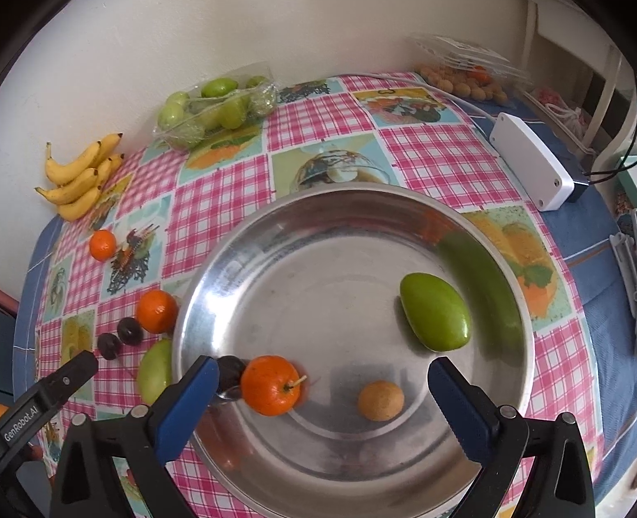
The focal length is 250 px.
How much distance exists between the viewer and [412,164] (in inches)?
8.80

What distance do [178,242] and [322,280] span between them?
158 millimetres

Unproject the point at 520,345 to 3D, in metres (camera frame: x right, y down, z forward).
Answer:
(0.124, 0.049, 0.111)

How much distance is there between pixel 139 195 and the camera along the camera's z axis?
0.29m

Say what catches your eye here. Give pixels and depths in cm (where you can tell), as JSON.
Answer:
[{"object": "small brown fruit", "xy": [381, 401], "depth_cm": 12.3}, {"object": "green fruit", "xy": [434, 316], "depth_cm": 13.0}, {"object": "white box", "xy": [530, 165]}, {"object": "steel plate", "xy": [460, 250], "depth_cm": 15.7}, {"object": "dark cherry", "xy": [230, 371], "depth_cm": 14.2}]

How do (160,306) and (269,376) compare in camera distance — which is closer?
(269,376)

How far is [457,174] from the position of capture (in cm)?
21.2

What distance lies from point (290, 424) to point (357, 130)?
28.6 centimetres

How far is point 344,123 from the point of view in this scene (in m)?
0.27

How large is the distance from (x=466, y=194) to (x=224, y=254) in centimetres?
21.3

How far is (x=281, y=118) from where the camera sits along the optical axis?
30.4cm

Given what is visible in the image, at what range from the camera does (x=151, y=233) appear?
246 millimetres

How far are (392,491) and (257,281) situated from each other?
17.9 cm

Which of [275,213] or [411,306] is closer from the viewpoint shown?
[411,306]

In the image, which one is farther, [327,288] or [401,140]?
[401,140]

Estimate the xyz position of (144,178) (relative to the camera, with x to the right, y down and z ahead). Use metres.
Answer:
(-0.267, -0.132, 0.310)

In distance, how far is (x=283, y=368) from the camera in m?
0.13

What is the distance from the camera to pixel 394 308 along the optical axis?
165 mm
